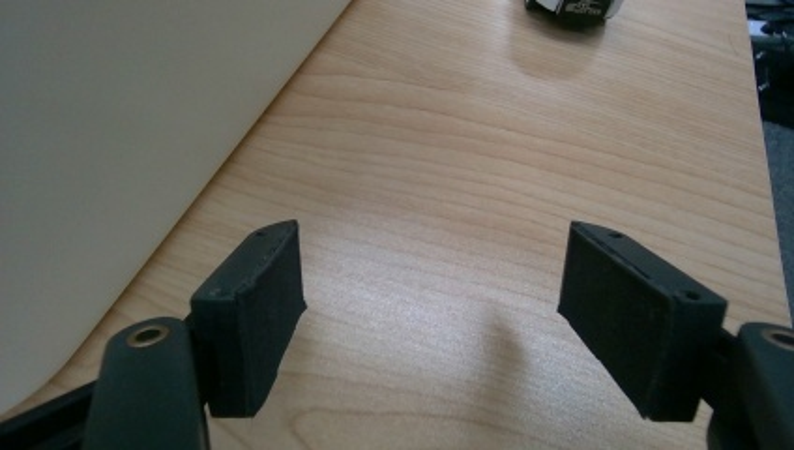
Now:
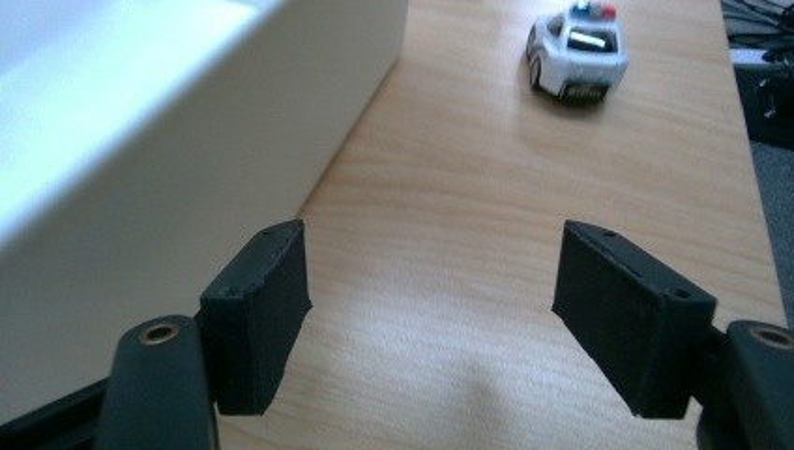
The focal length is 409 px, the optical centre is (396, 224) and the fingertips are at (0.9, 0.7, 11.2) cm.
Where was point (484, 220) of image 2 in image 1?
[465, 140]
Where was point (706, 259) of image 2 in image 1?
[702, 189]
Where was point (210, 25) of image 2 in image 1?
out of view
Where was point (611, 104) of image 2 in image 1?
[611, 28]
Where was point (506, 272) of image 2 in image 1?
[488, 194]
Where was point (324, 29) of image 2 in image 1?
out of view
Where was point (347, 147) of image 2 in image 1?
[317, 57]
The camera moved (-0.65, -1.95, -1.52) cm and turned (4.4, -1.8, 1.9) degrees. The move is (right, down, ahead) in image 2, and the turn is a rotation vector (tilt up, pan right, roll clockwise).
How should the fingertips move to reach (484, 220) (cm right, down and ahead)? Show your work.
Same point in image 1: (465, 140)
Lens distortion: small
Corrected for the turn = (465, 140) rotated by (-4.4, 1.8, -1.9) degrees = (475, 169)
Parallax in y = 169 − 220 = -51 px
Pixels from centre = 169 − 224 = -55 px
Depth = (focal length × move down − pixels from centre × move ahead) / parallax = (409 × (-1.95) − (-55) × (-1.52)) / (-51) = (-797.55 − 83.6) / (-51) = -881.15 / (-51) = 17.3 cm
Right of the camera = (x − centre x) × depth / focal length = (484 − 396) × 17.3 / 409 = 3.7 cm
Down from the camera = (y − centre y) × depth / focal length = (220 − 224) × 17.3 / 409 = -0.2 cm
From the fingertips = (right, down, depth) − fingertips = (3.7, -0.2, 17.3) − (0.9, 0.7, 11.2) = (2.8, -0.9, 6.1) cm
Between the fingers? no
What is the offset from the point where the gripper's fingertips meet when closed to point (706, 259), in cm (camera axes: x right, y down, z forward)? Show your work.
Same point in image 1: (702, 189)
Lens distortion: small
Corrected for the turn = (702, 189) rotated by (-4.4, 1.8, -1.9) degrees = (720, 209)
Parallax in y = 209 − 259 = -50 px
Pixels from centre = 209 − 224 = -15 px
Depth = (focal length × move down − pixels from centre × move ahead) / parallax = (409 × (-1.95) − (-15) × (-1.52)) / (-50) = (-797.55 − 22.8) / (-50) = -820.35 / (-50) = 16.4 cm
Right of the camera ≈ 12.6 cm
Down from the camera ≈ 1.4 cm
From the fingertips = (right, down, depth) − fingertips = (12.6, 1.4, 16.4) − (0.9, 0.7, 11.2) = (11.7, 0.7, 5.2) cm
Between the fingers? no
